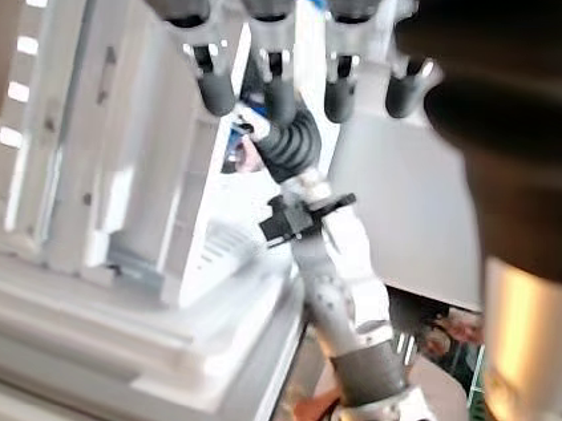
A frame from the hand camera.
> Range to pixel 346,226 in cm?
32.8
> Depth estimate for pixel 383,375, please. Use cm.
30.6
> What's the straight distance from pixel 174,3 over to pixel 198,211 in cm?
13.0
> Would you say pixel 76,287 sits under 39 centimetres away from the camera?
yes
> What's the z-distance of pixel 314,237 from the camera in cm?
32.6
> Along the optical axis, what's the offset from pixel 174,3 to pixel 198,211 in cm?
12.0
